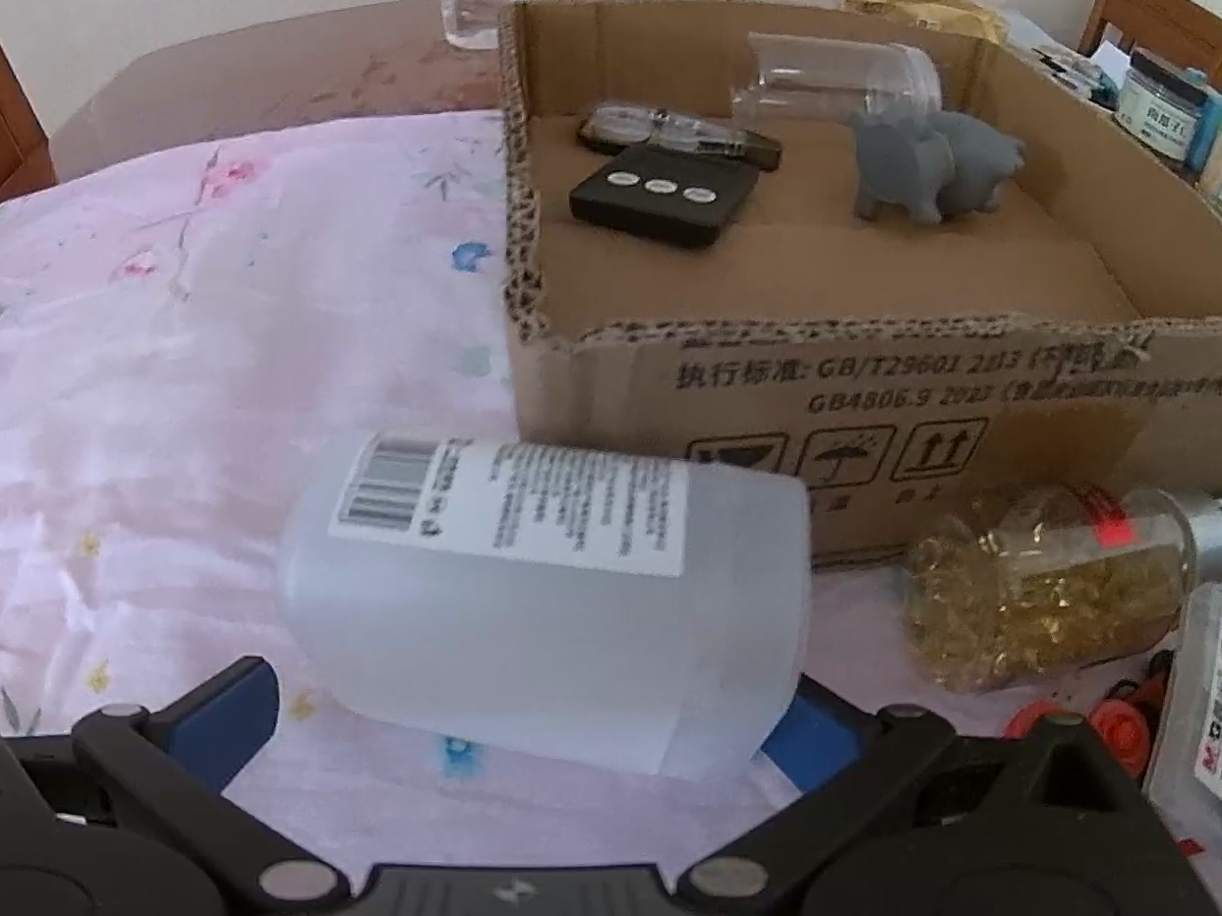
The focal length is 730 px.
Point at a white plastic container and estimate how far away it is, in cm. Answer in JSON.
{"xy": [607, 609], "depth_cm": 10.5}
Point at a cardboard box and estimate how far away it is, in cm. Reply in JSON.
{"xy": [1092, 329], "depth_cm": 11.2}
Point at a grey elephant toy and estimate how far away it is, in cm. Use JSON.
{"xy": [940, 165], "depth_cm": 21.1}
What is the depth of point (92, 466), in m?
0.20
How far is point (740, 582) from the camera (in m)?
0.10
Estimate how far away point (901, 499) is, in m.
0.15
